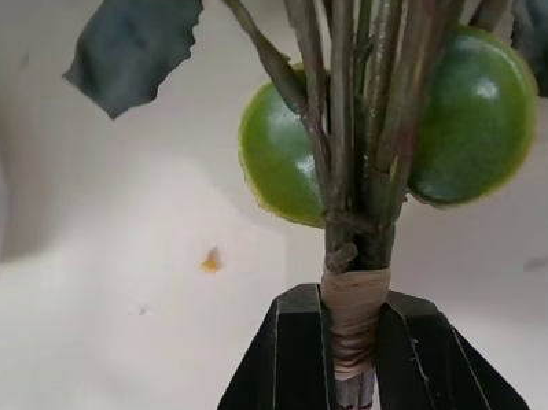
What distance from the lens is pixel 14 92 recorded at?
0.13 m

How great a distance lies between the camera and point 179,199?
13.3 centimetres

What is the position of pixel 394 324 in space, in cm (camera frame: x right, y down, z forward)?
(1.9, 1.9, 8.4)

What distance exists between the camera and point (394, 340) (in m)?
0.08

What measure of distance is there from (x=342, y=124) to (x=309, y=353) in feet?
0.11

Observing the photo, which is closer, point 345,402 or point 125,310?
point 345,402

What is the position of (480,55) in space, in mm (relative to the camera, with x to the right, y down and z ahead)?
(30, -21, 78)

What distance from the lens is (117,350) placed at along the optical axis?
0.511 feet

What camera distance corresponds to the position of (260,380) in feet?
0.23

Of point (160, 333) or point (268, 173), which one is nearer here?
point (268, 173)

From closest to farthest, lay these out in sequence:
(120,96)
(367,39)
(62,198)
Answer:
(367,39) → (120,96) → (62,198)

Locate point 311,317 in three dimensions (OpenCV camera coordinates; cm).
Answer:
(0.6, 1.7, 8.2)

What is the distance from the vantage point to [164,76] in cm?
10.6

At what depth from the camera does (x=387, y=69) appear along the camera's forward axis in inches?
2.99

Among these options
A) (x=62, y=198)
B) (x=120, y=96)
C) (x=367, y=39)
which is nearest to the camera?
(x=367, y=39)

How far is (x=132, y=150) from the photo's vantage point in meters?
0.13

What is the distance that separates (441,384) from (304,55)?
5.0 cm

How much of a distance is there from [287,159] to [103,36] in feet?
0.14

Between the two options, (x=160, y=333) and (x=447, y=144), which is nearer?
(x=447, y=144)

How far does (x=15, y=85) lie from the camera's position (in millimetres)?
131

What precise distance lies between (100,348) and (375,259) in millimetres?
103
